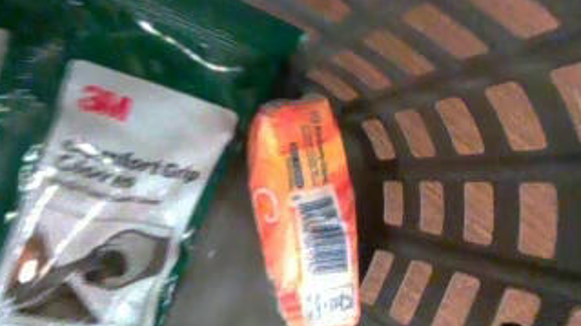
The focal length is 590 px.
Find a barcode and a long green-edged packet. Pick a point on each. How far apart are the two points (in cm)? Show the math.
Barcode: at (325, 232), depth ≈ 18.7 cm
Long green-edged packet: at (13, 82), depth ≈ 17.1 cm
Offset across the image ≈ 10.2 cm
Depth offset = 18.7 − 17.1 = 1.6 cm
Total distance = √(offset across the image² + depth offset²) = √(10.2² + 1.6²) = 10.3 cm
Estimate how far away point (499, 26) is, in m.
0.134
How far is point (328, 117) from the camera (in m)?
0.190
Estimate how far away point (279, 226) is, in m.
0.191
